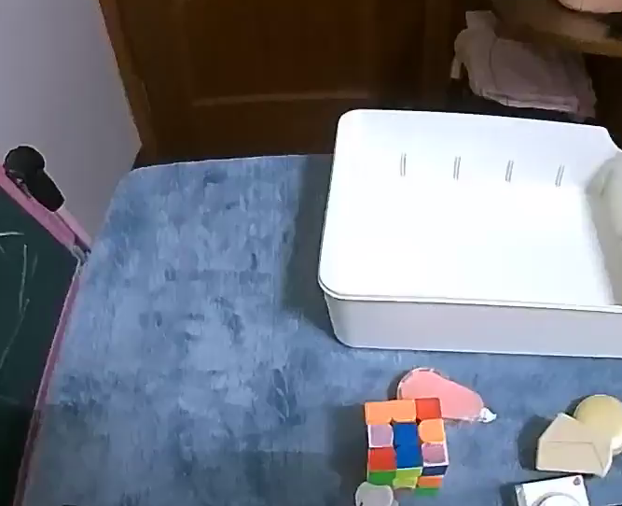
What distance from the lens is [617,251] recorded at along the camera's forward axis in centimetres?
52.4

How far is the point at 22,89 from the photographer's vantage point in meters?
1.059

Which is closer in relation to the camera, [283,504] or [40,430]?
[283,504]

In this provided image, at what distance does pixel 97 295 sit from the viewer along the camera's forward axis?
55.0 centimetres

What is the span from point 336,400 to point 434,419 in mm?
98

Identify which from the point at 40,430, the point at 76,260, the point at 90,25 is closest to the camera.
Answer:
the point at 40,430

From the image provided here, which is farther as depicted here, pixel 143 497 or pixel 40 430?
pixel 40 430

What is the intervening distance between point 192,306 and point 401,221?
0.224 meters

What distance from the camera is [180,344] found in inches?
19.78

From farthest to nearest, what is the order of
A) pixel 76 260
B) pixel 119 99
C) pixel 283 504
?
1. pixel 119 99
2. pixel 76 260
3. pixel 283 504

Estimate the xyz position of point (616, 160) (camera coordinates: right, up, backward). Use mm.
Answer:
(313, 107, -532)

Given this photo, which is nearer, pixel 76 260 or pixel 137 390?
pixel 137 390

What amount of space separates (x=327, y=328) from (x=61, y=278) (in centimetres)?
41.4

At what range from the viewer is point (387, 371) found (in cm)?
46.7

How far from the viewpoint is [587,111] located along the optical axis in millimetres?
1082

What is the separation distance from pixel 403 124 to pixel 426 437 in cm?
31.5

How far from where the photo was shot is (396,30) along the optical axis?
1.412 m

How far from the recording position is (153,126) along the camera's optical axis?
1.680 meters

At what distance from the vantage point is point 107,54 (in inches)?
56.50

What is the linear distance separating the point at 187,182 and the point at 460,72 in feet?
3.194

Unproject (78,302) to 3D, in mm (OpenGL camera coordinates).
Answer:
(-235, -44, -546)

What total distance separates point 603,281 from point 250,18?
1.193 metres

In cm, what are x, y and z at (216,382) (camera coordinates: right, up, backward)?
(-8.0, -10.8, -47.3)
